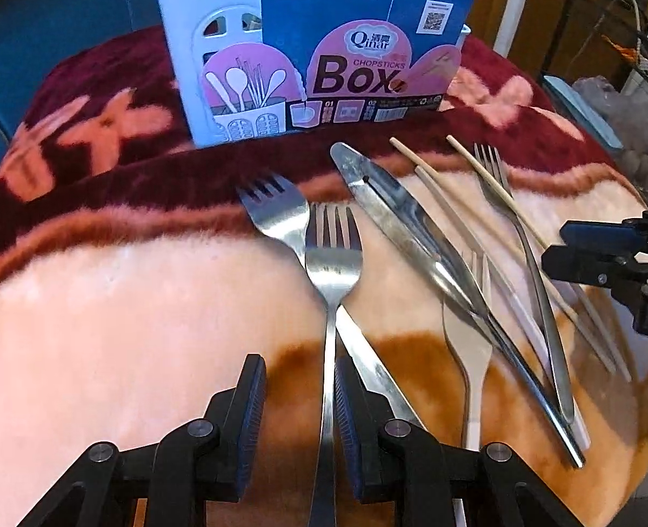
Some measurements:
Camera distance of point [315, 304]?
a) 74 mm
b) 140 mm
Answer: b) 140 mm
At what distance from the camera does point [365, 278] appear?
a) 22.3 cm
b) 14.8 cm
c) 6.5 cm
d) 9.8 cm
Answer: b) 14.8 cm
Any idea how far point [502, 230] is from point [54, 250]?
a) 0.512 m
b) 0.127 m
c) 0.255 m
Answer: c) 0.255 m
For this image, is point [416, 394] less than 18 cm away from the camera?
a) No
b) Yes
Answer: b) Yes
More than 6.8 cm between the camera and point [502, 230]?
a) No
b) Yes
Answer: b) Yes
